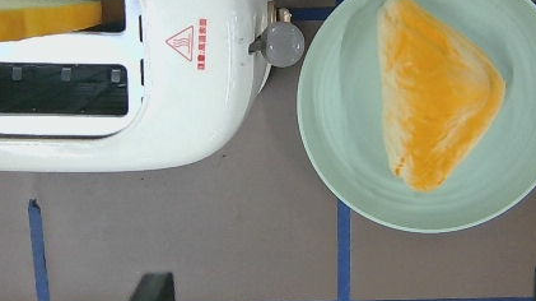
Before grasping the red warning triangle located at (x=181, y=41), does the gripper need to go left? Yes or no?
yes
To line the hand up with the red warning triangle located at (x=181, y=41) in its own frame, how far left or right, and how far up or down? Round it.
Aligning the claw with the red warning triangle located at (x=181, y=41) in the tool frame takes 7 cm to the left and 6 cm up.
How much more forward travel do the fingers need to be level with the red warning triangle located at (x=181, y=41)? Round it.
The approach depth from the fingertips to the red warning triangle located at (x=181, y=41) is about 13 cm.
